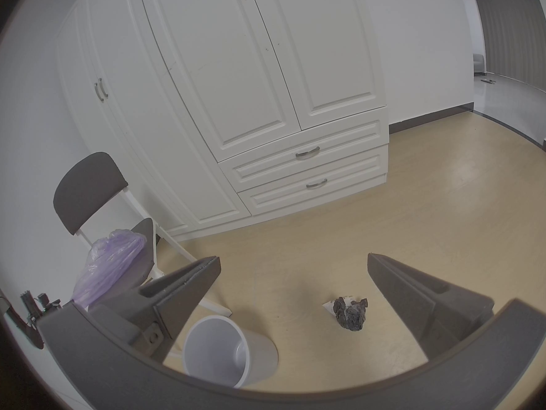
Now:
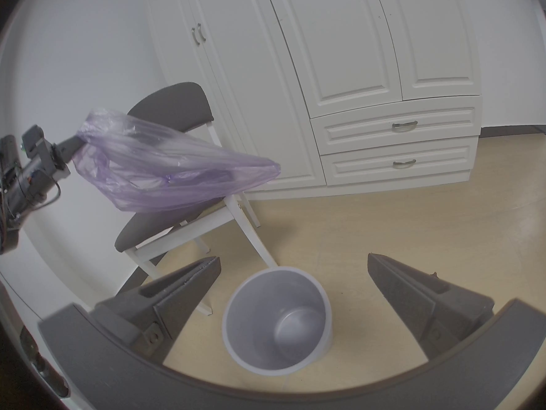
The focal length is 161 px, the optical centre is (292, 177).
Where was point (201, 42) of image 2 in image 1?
[104, 98]
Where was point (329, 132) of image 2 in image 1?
[238, 171]
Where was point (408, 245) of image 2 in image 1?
[329, 261]
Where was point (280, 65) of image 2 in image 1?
[178, 116]
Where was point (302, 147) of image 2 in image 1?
[219, 188]
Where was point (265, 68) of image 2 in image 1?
[165, 120]
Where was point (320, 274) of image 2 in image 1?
[258, 303]
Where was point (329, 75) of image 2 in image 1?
[225, 120]
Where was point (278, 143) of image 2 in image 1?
[196, 188]
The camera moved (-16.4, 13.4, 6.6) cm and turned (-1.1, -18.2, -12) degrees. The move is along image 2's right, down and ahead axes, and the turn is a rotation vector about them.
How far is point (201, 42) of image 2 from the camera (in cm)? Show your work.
Same point in image 1: (104, 98)
Lens distortion: too large to triangulate
Depth by eye ≈ 59.0 cm
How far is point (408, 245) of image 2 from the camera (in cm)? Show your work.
Same point in image 1: (329, 261)
Lens distortion: too large to triangulate
Depth by eye ≈ 49.1 cm
